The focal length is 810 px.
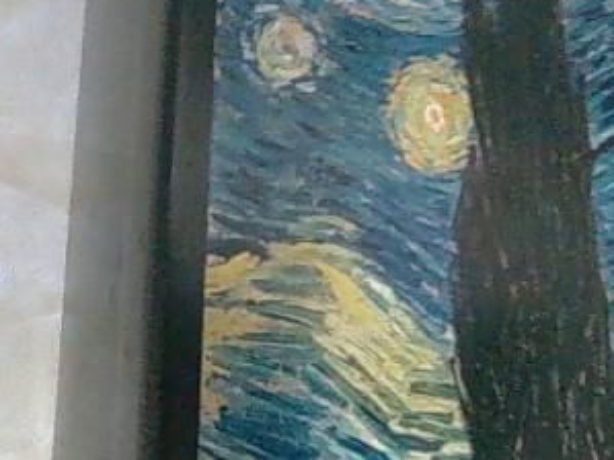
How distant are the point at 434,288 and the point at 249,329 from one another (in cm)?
2.4

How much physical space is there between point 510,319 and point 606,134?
32 millimetres

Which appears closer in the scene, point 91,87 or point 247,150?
point 247,150

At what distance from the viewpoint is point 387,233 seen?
97mm

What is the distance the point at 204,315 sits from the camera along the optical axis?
87 millimetres

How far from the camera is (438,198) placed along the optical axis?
0.101 meters

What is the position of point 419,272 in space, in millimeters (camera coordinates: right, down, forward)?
(14, 5, 98)

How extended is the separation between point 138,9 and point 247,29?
0.075 ft

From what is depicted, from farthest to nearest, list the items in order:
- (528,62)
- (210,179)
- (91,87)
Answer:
(91,87) > (528,62) > (210,179)

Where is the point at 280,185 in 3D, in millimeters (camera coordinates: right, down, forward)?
(-3, -5, 92)

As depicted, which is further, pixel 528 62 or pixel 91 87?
pixel 91 87

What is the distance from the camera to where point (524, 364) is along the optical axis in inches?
4.04

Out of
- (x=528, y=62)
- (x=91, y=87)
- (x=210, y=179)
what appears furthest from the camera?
(x=91, y=87)

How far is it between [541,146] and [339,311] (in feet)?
0.125

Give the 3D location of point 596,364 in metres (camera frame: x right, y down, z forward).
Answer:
(0.039, 0.018, 0.107)

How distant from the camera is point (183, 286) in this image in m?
0.087

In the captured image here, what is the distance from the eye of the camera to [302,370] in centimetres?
9.0

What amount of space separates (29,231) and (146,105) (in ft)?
0.251

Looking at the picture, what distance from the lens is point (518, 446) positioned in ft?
0.330

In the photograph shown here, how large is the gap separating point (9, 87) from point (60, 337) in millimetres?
52

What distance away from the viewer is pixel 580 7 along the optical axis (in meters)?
0.115

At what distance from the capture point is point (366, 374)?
0.306 ft
